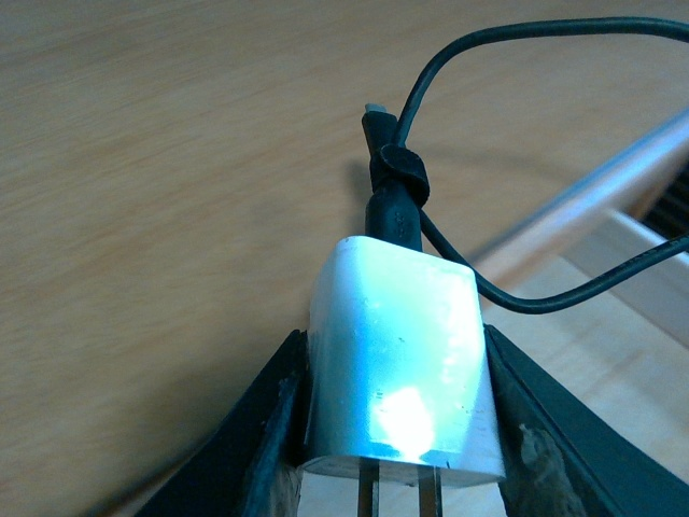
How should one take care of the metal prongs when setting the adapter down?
Avoid pressing on or bending them.

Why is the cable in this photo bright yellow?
It is not yellow; it is black.

Distance between pixel x=247, y=480 and the charger at x=393, y=367 please
Report lengths in cm. Round it. Leave out the unit.
3

Could you figure out which of pixel x=396, y=447 and pixel x=487, y=219 is farther away?
pixel x=487, y=219

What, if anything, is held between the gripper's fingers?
A plug-in power adapter

What's the additional depth of pixel x=416, y=257 compared with pixel x=247, y=480? Report lengths in cm. Round it. Leave out the unit.
3

